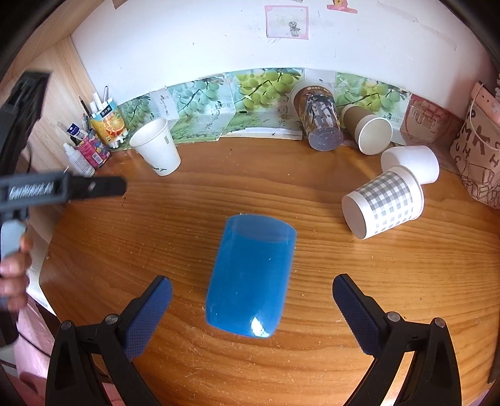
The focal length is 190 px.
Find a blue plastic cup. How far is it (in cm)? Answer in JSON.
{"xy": [249, 282], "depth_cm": 14.4}
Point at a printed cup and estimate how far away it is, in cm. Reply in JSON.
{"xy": [391, 200], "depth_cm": 15.9}
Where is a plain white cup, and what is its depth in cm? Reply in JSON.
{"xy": [153, 141], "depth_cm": 24.5}
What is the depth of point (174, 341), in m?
0.174
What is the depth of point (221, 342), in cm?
17.1
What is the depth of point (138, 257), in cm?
23.7
